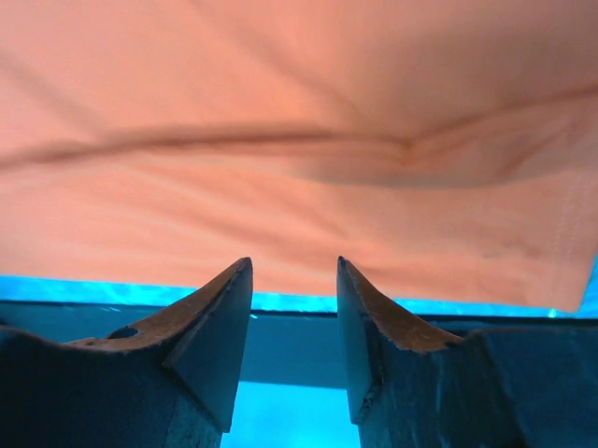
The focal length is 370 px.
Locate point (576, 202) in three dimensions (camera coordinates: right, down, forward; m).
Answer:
(0.127, -0.009, 0.170)

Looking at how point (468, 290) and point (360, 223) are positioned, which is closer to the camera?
point (360, 223)

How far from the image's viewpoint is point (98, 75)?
16.6 cm

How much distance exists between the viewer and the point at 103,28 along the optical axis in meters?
0.149

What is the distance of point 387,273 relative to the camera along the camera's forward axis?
0.228 metres

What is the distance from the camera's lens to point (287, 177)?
0.189 metres

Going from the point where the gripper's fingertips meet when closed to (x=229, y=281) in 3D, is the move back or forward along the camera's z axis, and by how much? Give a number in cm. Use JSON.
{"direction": "back", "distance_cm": 3.4}

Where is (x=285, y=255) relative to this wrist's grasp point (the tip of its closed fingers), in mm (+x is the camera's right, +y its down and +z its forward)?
(-8, 2, 82)

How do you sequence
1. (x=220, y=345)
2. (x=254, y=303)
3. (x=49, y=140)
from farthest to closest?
1. (x=254, y=303)
2. (x=49, y=140)
3. (x=220, y=345)

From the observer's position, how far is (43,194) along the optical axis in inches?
9.06

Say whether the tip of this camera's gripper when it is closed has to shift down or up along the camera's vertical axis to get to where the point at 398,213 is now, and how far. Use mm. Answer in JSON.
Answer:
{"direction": "up", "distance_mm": 23}

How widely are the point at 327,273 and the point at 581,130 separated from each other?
150 millimetres

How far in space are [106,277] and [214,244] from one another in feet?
0.379

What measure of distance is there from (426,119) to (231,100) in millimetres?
86

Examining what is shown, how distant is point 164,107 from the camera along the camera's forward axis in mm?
172

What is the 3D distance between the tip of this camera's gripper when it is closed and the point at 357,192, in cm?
6.0

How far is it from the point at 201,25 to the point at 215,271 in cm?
16.0

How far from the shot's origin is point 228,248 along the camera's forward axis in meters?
0.237

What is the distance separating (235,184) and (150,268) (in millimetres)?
116

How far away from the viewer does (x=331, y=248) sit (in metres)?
0.220

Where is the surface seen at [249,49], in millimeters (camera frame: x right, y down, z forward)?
(-23, -70, 147)

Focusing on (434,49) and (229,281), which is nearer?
(229,281)

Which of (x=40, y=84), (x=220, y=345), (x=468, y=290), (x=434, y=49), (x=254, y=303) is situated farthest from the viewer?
(x=254, y=303)

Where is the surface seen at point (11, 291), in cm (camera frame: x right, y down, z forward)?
(-27.1, 6.4, 33.3)

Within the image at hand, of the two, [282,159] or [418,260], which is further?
[418,260]

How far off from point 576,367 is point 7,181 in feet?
0.951

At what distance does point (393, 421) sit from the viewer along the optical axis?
6.2cm
